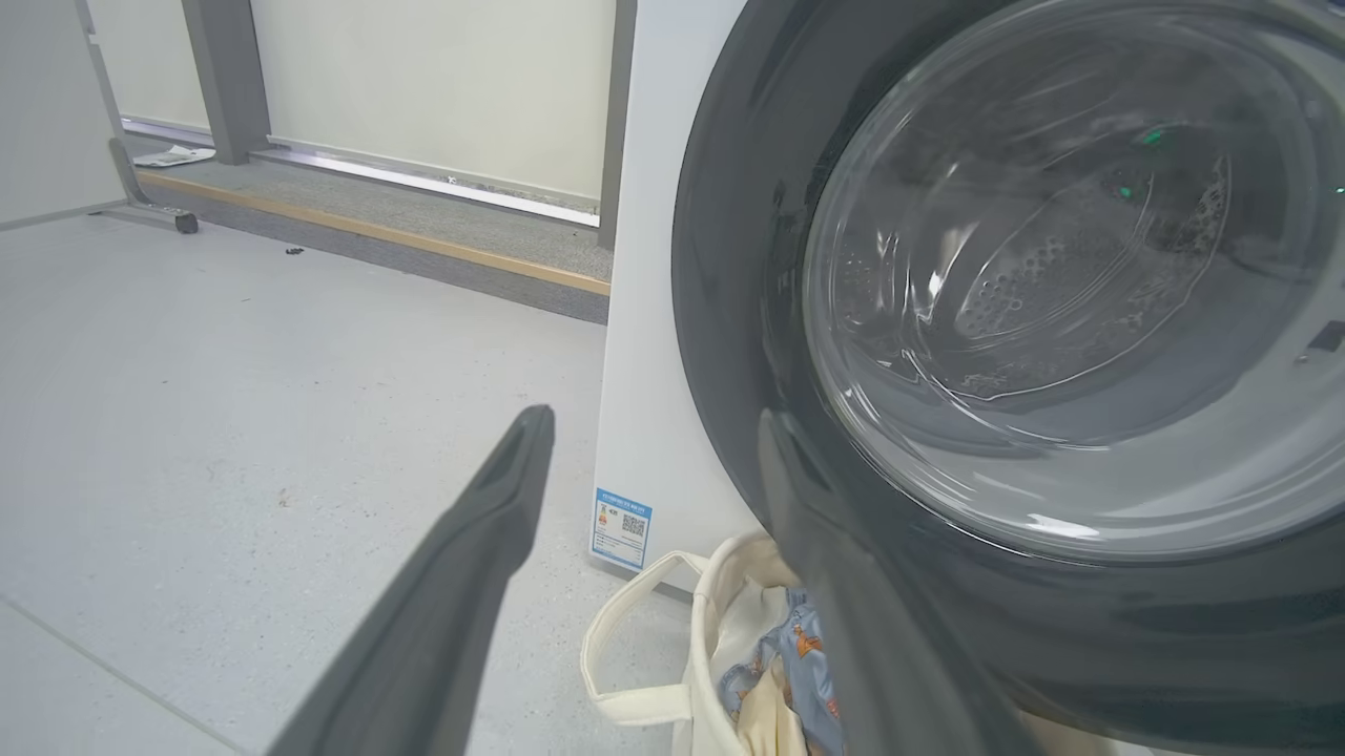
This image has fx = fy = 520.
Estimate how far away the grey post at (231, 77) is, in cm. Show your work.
Actual size ≈ 15.6 cm
Endpoints: (200, 84), (262, 72)
Size in the image = √((262 - 200)² + (84 - 72)²) = 63 px
Distance from the camera = focal length · actual size / size in the image = 520 · 15.6 / 63 = 128.8 cm
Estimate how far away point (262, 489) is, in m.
0.635
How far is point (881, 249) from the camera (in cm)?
36.9
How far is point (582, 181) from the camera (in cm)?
129.0
